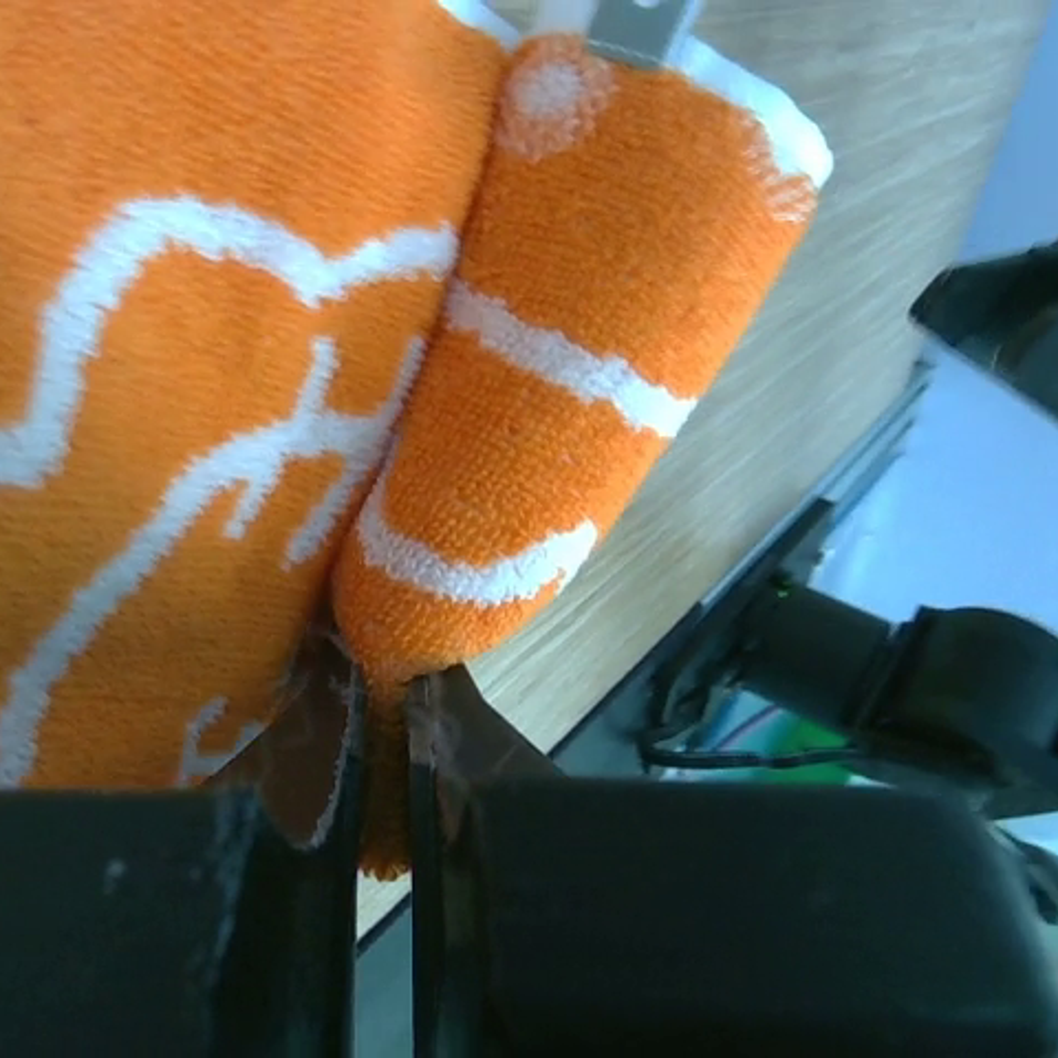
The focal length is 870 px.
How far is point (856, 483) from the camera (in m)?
0.577
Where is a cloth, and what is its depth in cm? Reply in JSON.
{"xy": [76, 296], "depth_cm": 8.8}
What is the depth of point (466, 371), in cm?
12.3
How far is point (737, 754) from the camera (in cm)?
41.3
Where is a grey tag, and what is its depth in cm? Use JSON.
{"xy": [640, 34], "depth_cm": 11.7}
